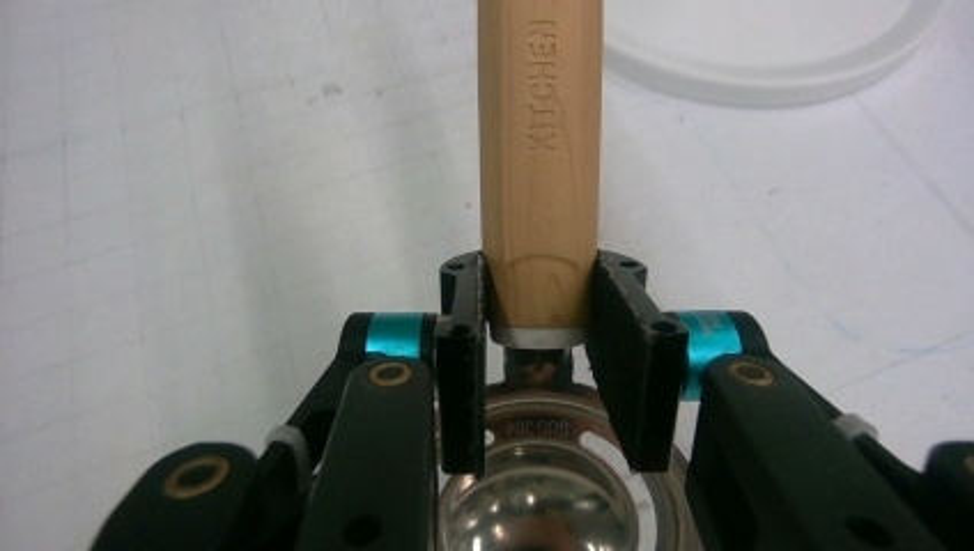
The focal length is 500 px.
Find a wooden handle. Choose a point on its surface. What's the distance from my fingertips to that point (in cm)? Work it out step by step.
Where the fingertips would meet: pixel (526, 304), depth: about 11.2 cm
Wooden handle: pixel (538, 33), depth: about 9.5 cm
Ahead = object depth - fingertip depth = 9.5 - 11.2 = -1.7 cm
Right of the fingertips: about 0.1 cm
Down from the fingertips: about -5.2 cm
Distance = sqrt(ahead^2 + right^2 + down^2) = sqrt((-1.7)^2 + 0.1^2 + (-5.2)^2) = 5.5 cm
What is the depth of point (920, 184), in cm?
19.3
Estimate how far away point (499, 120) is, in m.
0.098
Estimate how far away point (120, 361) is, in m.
0.170
